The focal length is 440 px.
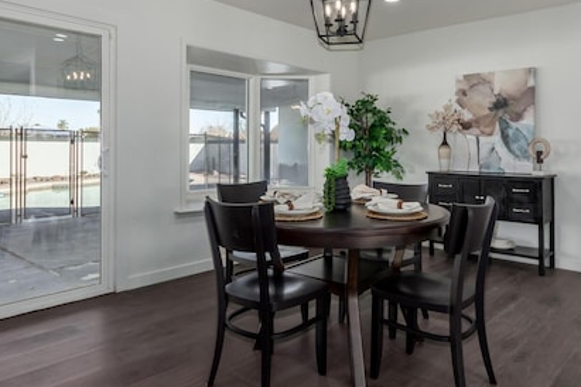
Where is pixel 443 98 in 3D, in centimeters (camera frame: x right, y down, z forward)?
(180, -113, 501)

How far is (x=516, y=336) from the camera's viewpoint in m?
2.76

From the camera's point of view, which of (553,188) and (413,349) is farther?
(553,188)

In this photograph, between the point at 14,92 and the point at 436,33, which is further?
the point at 436,33

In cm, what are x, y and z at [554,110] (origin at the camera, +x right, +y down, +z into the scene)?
(266, -84, 424)

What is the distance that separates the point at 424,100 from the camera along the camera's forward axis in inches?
204

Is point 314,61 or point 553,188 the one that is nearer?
point 553,188

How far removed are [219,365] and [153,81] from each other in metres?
2.46

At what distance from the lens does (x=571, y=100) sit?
13.5 ft

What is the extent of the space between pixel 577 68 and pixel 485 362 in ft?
10.9

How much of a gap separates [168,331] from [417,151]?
11.8 ft

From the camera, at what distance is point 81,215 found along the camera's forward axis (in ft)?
12.2

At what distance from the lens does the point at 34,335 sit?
9.62 ft

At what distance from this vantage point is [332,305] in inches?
133

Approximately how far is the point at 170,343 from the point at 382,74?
415 cm

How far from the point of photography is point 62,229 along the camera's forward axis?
3674 mm

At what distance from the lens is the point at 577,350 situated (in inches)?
101

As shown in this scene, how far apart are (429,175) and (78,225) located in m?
3.40

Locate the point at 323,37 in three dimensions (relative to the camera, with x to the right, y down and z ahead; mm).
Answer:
(193, -920, 2509)

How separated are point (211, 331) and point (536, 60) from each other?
4012 millimetres

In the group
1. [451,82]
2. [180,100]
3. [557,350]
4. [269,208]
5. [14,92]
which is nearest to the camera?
[269,208]

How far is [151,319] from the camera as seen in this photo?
3.15m

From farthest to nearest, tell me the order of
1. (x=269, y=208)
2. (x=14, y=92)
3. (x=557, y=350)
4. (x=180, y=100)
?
(x=180, y=100) > (x=14, y=92) > (x=557, y=350) > (x=269, y=208)
